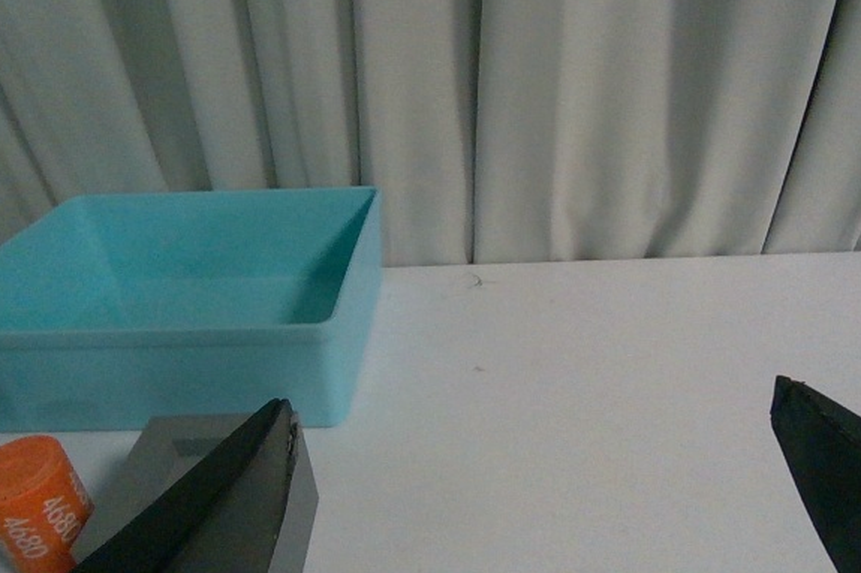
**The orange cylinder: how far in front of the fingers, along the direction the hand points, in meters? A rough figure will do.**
0.14 m along the approach axis.

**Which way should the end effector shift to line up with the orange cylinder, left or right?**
Should be left.

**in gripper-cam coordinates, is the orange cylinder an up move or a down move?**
Move down in the image.

